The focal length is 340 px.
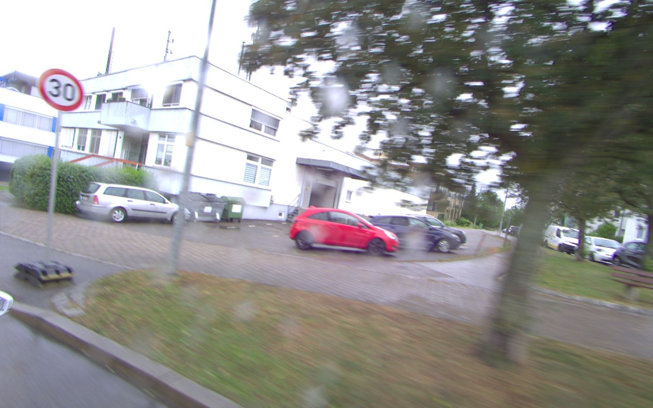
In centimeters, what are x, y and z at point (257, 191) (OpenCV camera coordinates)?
(-466, -138, 2236)

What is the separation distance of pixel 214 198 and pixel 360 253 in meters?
11.6

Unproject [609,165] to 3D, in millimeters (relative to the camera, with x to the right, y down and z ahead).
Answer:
(3381, -548, 4026)

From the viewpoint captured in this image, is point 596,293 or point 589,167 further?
point 596,293

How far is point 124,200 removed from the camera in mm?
13501

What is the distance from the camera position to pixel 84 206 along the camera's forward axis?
42.8 feet

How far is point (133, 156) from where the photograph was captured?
2337 centimetres

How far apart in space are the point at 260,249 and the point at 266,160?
699 inches

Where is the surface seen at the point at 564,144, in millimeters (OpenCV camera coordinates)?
(2335, -652, 3315)

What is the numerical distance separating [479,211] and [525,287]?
1.75 metres

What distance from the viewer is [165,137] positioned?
2101 centimetres

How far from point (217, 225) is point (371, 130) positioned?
14.0 metres

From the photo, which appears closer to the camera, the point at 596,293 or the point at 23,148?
the point at 596,293

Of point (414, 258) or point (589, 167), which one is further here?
point (414, 258)

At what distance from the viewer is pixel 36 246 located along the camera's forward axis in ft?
22.8

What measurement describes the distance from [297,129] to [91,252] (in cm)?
544

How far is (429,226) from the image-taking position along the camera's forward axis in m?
14.7

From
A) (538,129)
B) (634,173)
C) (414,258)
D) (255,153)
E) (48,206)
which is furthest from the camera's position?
(255,153)

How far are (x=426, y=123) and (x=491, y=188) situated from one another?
1870mm

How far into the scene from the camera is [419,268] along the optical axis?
31.8ft

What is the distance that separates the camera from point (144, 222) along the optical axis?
14.5m

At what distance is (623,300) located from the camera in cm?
770

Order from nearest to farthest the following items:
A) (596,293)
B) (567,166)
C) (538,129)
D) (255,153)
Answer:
(538,129)
(567,166)
(596,293)
(255,153)
